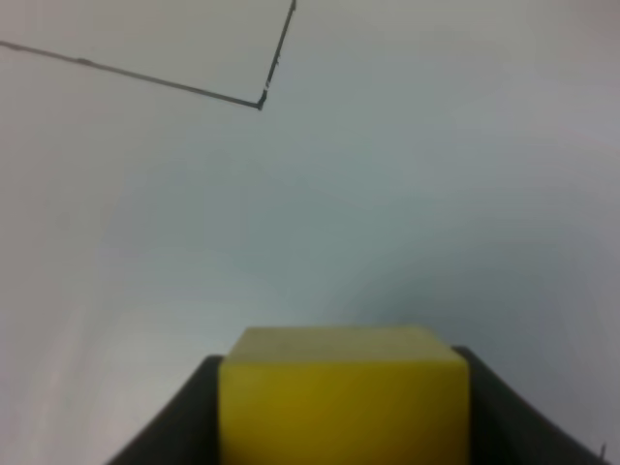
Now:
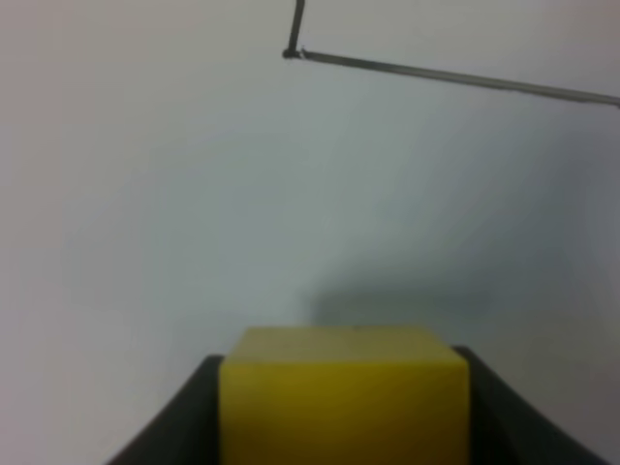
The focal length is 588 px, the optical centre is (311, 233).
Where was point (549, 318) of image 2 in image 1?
out of view
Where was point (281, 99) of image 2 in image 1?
out of view
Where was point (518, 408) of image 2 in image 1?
on the gripper
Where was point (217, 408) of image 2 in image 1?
on the gripper
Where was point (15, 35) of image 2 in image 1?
out of view
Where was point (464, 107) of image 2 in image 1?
out of view
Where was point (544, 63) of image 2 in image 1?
out of view
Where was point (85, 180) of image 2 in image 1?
out of view
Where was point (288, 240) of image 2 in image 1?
out of view
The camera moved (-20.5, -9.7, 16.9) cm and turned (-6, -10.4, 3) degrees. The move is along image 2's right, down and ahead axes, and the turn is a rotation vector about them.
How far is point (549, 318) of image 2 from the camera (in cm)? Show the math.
Same point in image 1: out of view, so can't triangulate
Depth ~ 15.9 cm
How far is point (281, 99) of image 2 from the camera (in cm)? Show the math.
Same point in image 1: out of view, so can't triangulate
Depth ~ 17.8 cm
